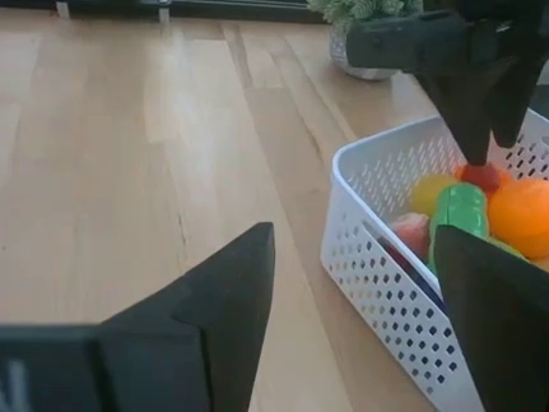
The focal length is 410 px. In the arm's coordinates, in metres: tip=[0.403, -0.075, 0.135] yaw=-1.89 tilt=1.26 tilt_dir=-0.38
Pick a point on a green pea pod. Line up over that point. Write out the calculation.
Green pea pod: pixel (461, 202)
Going straight down, the gripper lands: below the picture
Offset right in the picture ≈ 0.086 m
Offset up in the picture ≈ 0.105 m
Picture right, in the arm's axes = (cos(yaw), sin(yaw)) = (cos(-1.89), sin(-1.89)) = (-0.314, -0.949)
Picture up, in the arm's axes = (-sin(yaw), cos(yaw)) = (0.949, -0.314)
Move = offset right × picture right + offset up × picture up = 0.086 × (-0.314, -0.949) + 0.105 × (0.949, -0.314) = (0.073, -0.115) m
Goal = tip + move = (0.403, -0.075) + (0.073, -0.115) = (0.476, -0.190) m
Distance to move = √(0.073² + (-0.115)²) = 0.136 m
Already lined up (within 0.02 m)? 0.136 ≥ 0.02, so no
